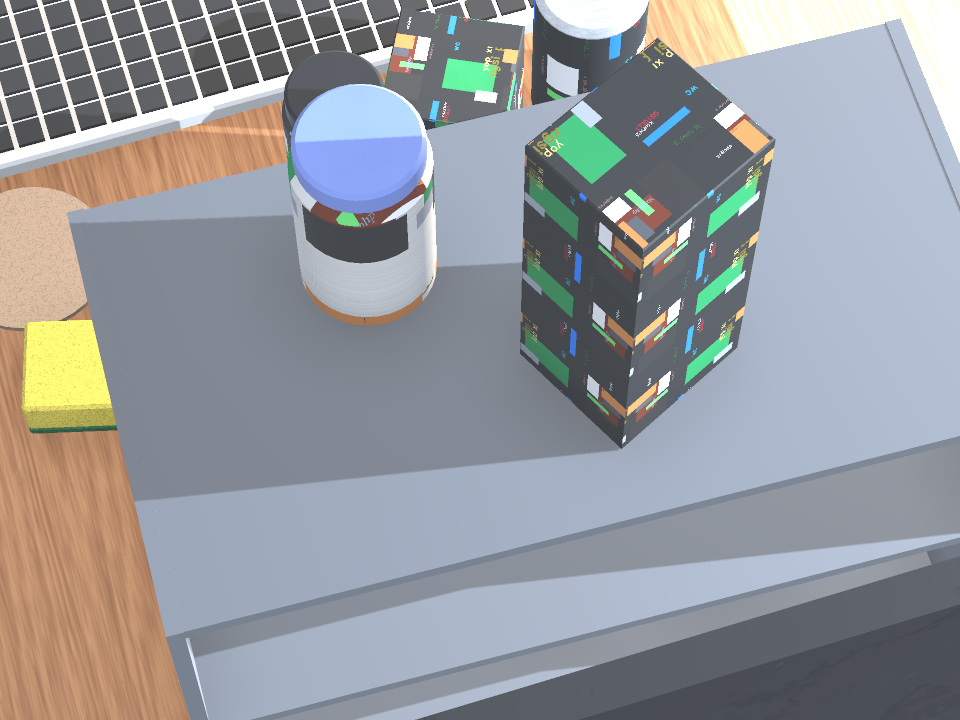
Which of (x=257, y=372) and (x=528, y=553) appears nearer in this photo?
(x=257, y=372)

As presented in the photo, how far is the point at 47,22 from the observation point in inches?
65.27

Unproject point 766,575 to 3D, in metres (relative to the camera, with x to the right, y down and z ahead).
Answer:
(0.144, 0.108, 1.356)

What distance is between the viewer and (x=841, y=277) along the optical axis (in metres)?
1.28

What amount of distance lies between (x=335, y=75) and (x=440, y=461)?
36.8 centimetres

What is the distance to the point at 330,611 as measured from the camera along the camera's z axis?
134.8cm

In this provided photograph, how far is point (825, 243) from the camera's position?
1288 millimetres

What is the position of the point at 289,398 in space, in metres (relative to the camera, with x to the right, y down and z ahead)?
(-0.088, 0.018, 1.252)

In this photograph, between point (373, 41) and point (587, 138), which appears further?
point (373, 41)

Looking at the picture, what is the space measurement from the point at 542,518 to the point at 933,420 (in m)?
0.19

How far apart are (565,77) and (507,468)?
1.309ft

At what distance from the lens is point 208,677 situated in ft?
4.37

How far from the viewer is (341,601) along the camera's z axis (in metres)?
1.35

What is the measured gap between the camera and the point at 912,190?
1.30 m

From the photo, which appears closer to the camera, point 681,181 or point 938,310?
point 681,181

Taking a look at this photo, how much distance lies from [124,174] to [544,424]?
47.3 centimetres

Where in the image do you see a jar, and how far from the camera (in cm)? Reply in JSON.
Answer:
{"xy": [363, 204], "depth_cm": 116.6}

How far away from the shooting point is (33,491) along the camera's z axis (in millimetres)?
1533
